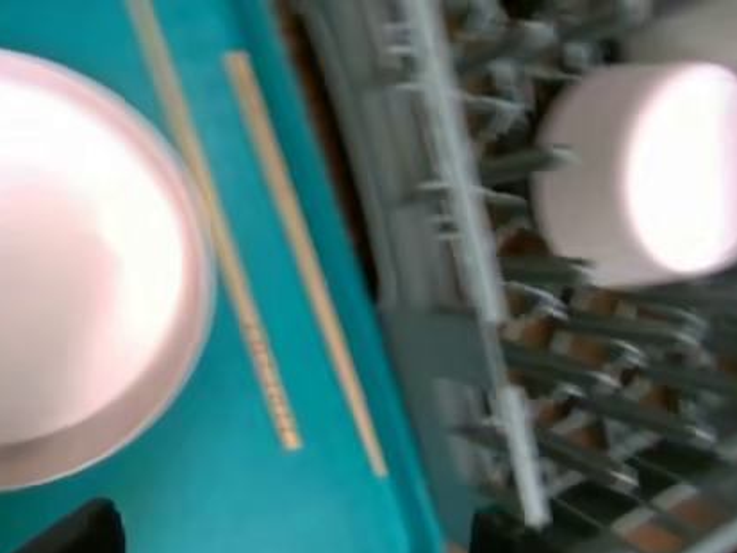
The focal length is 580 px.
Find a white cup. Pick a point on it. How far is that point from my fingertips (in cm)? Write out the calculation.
Where the fingertips would meet: pixel (292, 527), depth ~ 9.5 cm
White cup: pixel (659, 206), depth ~ 26.1 cm
Ahead = object depth - fingertip depth = 26.1 - 9.5 = 16.6 cm
Right of the fingertips ~ 16.5 cm
Down from the fingertips ~ -8.7 cm
Total distance = sqrt(ahead**2 + right**2 + down**2) = sqrt(16.6**2 + 16.5**2 + (-8.7)**2) = 25.0 cm
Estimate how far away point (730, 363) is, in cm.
40.6
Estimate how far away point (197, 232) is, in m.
0.275
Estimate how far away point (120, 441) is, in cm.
26.6
